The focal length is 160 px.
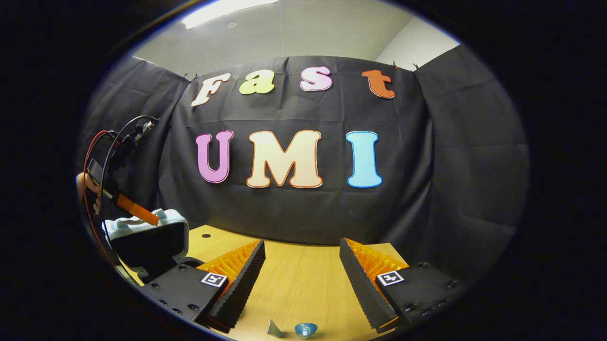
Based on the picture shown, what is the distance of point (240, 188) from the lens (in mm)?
707

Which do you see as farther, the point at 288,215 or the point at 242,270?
the point at 288,215

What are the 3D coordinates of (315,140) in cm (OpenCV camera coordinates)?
(5.4, -18.4, 70.9)

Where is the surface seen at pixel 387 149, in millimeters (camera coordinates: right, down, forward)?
(424, -144, 684)

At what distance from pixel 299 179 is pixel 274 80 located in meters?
0.687

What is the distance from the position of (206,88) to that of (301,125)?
841mm

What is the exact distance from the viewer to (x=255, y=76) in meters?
0.760

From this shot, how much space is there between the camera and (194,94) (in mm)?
776

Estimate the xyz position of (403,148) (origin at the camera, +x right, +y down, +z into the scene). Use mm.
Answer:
(530, -156, 673)

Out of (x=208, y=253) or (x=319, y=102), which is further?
(x=319, y=102)

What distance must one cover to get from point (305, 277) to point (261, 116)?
85.8 cm

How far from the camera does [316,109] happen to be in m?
0.730

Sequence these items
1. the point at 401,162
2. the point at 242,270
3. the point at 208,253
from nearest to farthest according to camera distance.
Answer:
the point at 242,270 → the point at 208,253 → the point at 401,162

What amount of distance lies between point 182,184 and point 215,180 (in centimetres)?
29.9

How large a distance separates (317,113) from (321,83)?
0.809 ft

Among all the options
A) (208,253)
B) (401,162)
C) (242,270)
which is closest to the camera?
(242,270)

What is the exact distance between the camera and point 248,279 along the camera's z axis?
0.283 ft

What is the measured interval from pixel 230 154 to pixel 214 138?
16.6 cm

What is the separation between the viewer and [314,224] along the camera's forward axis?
69.4cm

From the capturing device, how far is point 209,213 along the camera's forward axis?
72.7 centimetres

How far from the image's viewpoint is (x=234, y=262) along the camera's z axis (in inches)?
3.80

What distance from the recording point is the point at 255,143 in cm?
70.8
